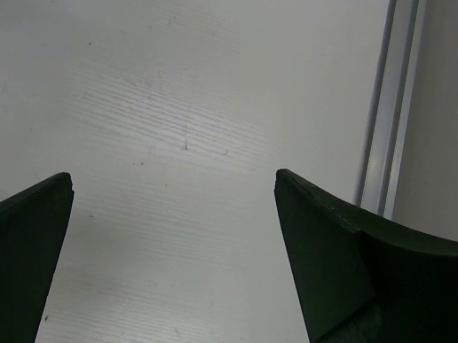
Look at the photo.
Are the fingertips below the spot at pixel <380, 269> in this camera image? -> No.
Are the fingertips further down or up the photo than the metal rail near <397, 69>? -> Down.
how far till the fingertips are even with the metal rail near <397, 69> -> Around 226 mm.
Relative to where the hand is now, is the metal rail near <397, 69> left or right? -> Right.
